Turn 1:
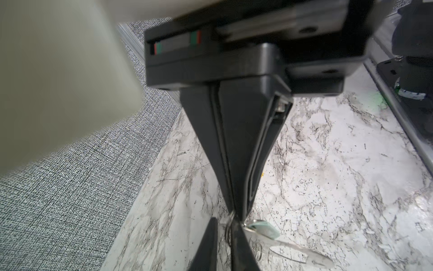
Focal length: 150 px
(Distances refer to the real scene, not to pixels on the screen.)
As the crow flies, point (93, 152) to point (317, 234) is 25.2 in.
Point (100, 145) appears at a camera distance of 20.4 in.
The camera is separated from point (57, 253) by 15.7 in.
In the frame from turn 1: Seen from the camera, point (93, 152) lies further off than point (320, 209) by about 9.5 in.
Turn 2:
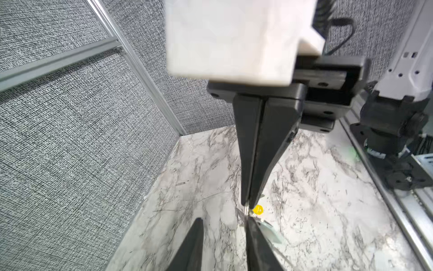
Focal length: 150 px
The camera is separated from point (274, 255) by 2.6 in.
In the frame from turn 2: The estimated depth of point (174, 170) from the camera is 25.4 in.
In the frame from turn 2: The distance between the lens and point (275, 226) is 13.9 in.
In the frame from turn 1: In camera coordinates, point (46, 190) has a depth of 15.8 in.
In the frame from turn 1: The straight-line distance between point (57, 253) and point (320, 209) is 25.2 in.
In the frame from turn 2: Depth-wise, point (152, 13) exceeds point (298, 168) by 4.8 in.
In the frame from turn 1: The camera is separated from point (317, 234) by 9.4 in.
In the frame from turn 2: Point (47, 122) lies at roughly 16.4 in from the camera.
